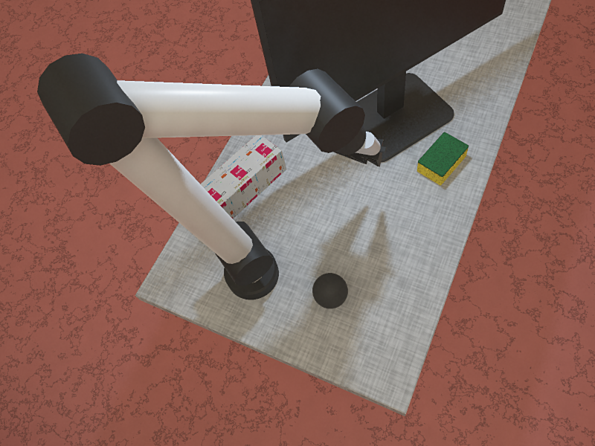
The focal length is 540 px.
Q: What's nearer the camera in this picture, the spot at <216, 196> or the spot at <88, 154>?
A: The spot at <88, 154>.
Q: i need the depth for the ball located at <330, 291>
No need to be exact. Don't use digits.
A: Ninety-seven centimetres.
Q: How far is the box located at <245, 175> from where the picture was taken? No need to be exact. Don't use digits.
A: One hundred ten centimetres.
Q: How far away does the sponge located at <442, 158> sit from the point where this was shot? No need to be exact. Don't use digits.
A: One hundred ten centimetres.
Q: which of the spot at <217, 163> and the monitor located at <371, 54> does the camera see from farther away
A: The spot at <217, 163>.
Q: What's the z-distance of the spot at <321, 118> from the camera? No need to be exact. Don't use digits.
A: Seventy-one centimetres.
Q: what depth is the spot at <151, 102> at
No need to be exact. Don't use digits.
A: Fifty-eight centimetres.
Q: How far are the ball located at <330, 291> and the spot at <217, 163> from each other? No need to be exact. Don't use digits.
A: Forty-three centimetres.
